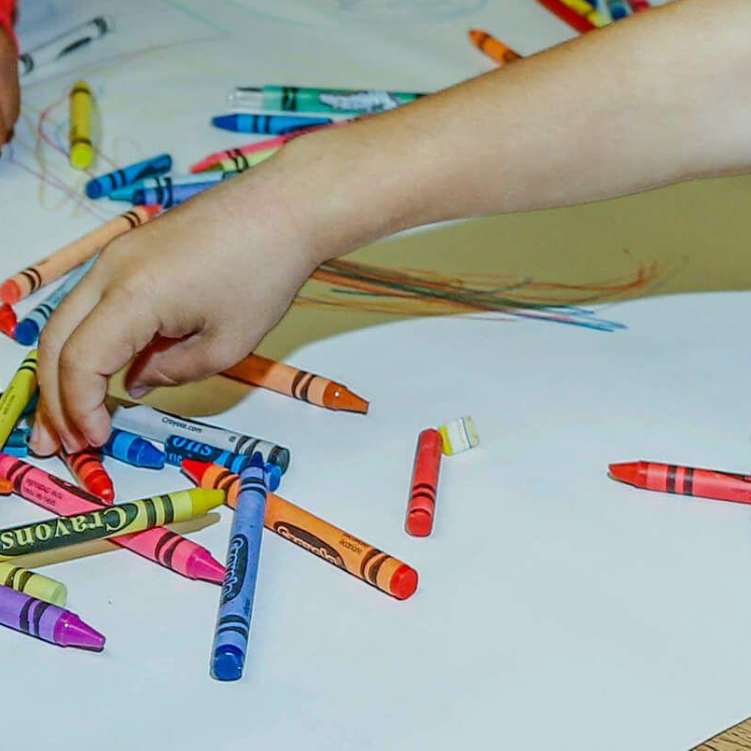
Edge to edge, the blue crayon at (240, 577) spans 0.007 m.
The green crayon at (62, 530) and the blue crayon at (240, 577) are 0.053 m apart.
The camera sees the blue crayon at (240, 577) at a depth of 0.666 m.
